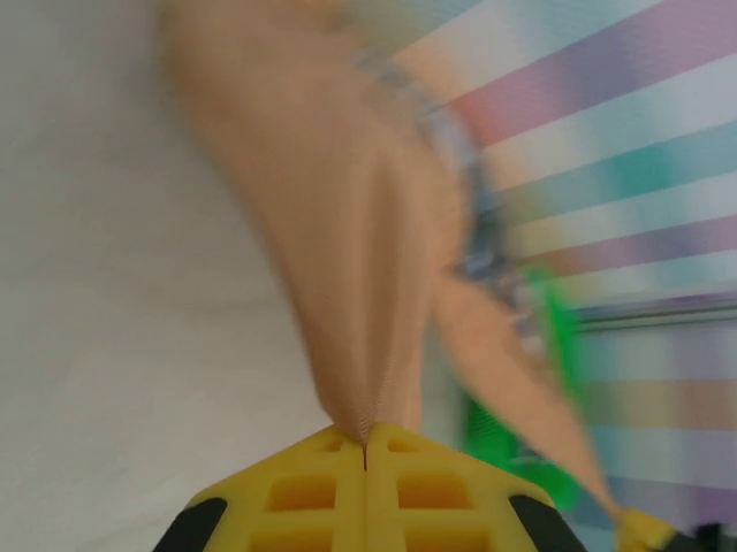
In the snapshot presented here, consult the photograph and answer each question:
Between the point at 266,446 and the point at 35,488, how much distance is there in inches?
7.55

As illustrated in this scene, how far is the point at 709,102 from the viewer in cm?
49.0

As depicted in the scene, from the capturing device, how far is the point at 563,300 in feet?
2.987

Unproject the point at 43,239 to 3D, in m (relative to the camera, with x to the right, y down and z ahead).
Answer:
(-0.234, -0.028, 0.329)

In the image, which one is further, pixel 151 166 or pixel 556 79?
pixel 556 79

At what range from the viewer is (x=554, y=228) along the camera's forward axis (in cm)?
72.5

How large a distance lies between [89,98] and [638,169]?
62.8cm

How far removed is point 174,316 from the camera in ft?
1.295

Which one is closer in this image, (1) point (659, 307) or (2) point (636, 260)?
(2) point (636, 260)

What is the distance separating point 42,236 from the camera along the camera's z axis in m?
0.329

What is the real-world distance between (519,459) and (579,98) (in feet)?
1.863

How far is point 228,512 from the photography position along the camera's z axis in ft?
0.195

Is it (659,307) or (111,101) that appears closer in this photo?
(111,101)

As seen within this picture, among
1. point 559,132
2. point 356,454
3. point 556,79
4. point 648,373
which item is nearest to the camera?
point 356,454

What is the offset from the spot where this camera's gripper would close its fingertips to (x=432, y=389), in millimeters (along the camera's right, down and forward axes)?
(105, 132, 582)

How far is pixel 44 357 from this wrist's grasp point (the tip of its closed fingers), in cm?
32.0

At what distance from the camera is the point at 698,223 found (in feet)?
2.121

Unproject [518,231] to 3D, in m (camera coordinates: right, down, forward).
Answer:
(0.261, -0.077, 0.752)

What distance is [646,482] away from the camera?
75.3 cm

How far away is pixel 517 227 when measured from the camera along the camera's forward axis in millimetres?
741

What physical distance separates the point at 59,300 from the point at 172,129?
0.186 meters

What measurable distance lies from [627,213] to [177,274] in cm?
62.0

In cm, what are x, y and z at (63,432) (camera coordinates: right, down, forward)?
(-21.3, 11.1, 32.0)

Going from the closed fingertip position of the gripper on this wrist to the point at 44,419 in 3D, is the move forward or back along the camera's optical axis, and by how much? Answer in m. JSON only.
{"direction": "forward", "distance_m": 0.220}

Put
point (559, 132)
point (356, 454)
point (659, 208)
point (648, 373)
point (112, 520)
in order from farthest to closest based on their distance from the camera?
point (648, 373)
point (659, 208)
point (559, 132)
point (112, 520)
point (356, 454)

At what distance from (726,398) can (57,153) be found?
978mm

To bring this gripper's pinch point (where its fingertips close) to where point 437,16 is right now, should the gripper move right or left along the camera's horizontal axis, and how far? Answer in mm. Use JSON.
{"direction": "right", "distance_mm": 79}
